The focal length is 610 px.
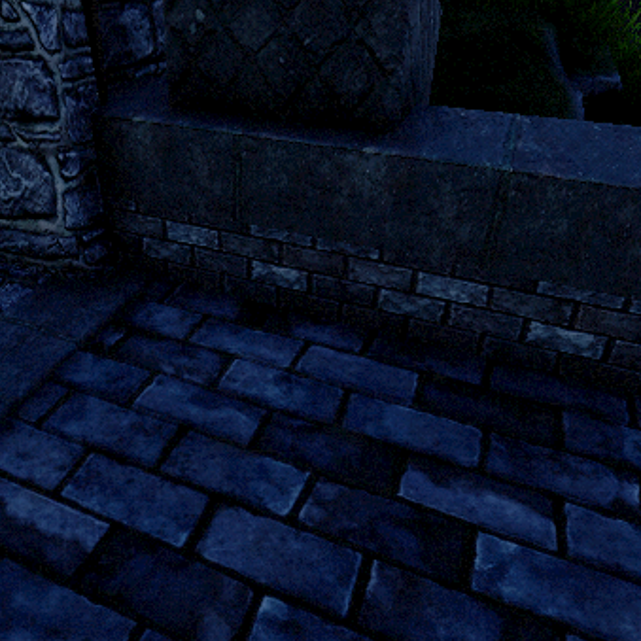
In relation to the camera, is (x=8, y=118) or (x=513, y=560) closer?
(x=513, y=560)

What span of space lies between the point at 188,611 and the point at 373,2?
2.71 m

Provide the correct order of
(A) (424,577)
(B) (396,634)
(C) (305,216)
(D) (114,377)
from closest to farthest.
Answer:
1. (B) (396,634)
2. (A) (424,577)
3. (D) (114,377)
4. (C) (305,216)

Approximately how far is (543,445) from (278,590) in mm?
1375

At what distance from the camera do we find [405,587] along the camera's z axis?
2.32 metres

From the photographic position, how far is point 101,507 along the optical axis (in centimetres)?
241

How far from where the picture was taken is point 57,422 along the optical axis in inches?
108

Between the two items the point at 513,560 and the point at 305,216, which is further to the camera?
the point at 305,216

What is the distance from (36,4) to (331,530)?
9.26 ft

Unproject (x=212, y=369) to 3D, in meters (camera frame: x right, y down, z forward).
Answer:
(-0.58, 0.25, 3.17)

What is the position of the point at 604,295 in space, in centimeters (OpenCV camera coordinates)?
(129, -14, 304)

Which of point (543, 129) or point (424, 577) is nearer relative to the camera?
point (424, 577)

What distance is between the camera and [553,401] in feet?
10.5

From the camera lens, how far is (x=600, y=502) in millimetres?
2713

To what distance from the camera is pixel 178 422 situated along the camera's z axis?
9.33ft

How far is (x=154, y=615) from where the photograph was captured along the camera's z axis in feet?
6.97

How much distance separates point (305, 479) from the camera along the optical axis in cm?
264

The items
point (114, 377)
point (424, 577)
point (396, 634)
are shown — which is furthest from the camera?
point (114, 377)

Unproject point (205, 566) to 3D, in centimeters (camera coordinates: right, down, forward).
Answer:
(-44, 89, 229)

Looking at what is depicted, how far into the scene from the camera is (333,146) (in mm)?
3005

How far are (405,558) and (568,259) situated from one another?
5.04 ft

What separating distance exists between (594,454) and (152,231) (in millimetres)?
2605

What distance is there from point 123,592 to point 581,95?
7950mm
